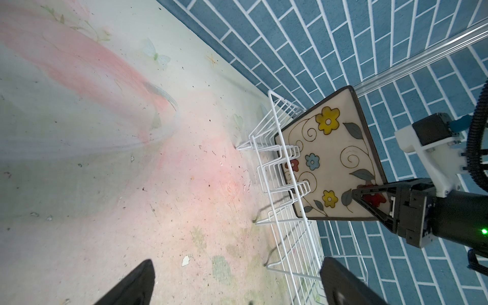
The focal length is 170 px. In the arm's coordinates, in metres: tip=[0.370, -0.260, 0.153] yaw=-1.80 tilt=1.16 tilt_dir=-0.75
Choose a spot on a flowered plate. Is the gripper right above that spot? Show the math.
Flowered plate: pixel (338, 162)
Going straight down, the gripper lands at: (130, 262)
Error right in the picture ≈ 0.274 m
Error up in the picture ≈ 0.155 m
Picture right, in the arm's axes = (cos(yaw), sin(yaw)) = (cos(-1.80), sin(-1.80)) = (-0.227, -0.974)
Picture up, in the arm's axes = (-sin(yaw), cos(yaw)) = (0.974, -0.227)
Move = error right * picture right + error up * picture up = 0.274 * (-0.227, -0.974) + 0.155 * (0.974, -0.227) = (0.089, -0.302) m
Target = tip + move = (0.370, -0.260) + (0.089, -0.302) = (0.459, -0.562) m
Distance to move = sqrt(0.089^2 + (-0.302)^2) = 0.315 m
Lined up (within 0.02 m)? 0.315 >= 0.02, so no
